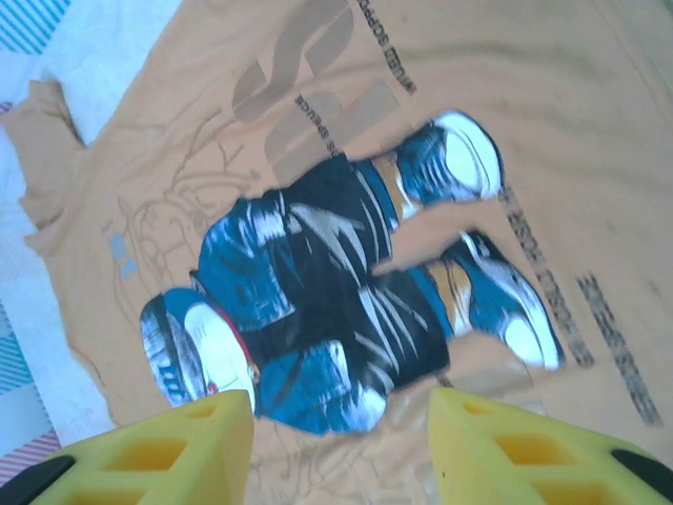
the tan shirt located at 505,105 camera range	7.8in
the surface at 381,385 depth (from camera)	10.8in
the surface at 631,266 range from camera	7.3in
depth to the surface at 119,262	16.4in
